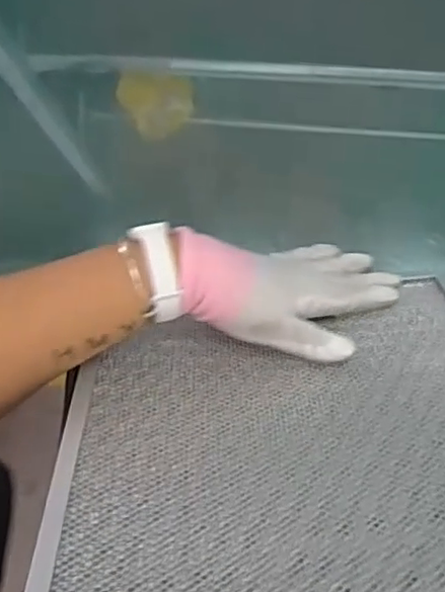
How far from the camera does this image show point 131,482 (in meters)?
0.340

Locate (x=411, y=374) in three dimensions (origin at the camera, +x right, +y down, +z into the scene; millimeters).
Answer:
(121, 52, 390)

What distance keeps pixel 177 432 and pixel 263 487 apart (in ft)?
0.223

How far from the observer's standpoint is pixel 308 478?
32.5 cm

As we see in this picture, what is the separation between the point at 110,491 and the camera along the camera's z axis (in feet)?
1.102

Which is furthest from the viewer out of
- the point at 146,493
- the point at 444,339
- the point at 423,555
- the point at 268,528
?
the point at 444,339

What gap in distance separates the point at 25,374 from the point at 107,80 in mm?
737

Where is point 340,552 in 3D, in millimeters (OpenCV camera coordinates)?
(55, 121, 280)

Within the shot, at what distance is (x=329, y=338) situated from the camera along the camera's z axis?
1.340ft

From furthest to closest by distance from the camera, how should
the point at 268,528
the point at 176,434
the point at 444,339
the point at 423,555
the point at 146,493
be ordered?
the point at 444,339, the point at 176,434, the point at 146,493, the point at 268,528, the point at 423,555

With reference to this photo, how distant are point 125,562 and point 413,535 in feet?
0.452

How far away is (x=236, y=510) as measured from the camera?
0.313m

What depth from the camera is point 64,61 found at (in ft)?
3.222

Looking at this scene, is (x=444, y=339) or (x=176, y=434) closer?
(x=176, y=434)

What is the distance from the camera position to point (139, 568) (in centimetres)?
29.1

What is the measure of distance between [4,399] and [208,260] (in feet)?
0.489

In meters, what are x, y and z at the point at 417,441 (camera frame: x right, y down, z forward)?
(0.110, 0.083, 0.339)

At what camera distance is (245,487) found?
0.326 metres

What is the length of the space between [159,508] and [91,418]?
0.279 feet

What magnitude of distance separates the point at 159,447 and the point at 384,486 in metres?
0.130

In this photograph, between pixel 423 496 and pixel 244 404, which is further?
pixel 244 404

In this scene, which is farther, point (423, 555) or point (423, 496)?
point (423, 496)

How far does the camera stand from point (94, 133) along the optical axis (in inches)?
42.00
